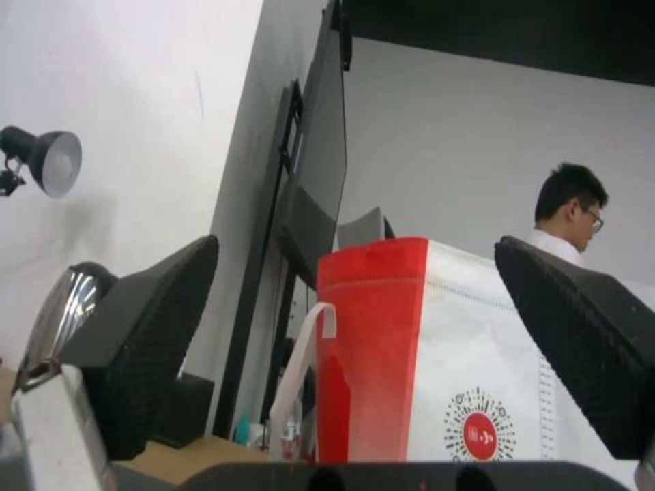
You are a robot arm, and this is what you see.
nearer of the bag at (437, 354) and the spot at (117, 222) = The bag at (437, 354).
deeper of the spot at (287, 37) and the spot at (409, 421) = The spot at (287, 37).
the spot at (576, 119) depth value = 286.4 cm.
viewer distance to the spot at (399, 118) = 293.5 cm.
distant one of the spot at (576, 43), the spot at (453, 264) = The spot at (576, 43).
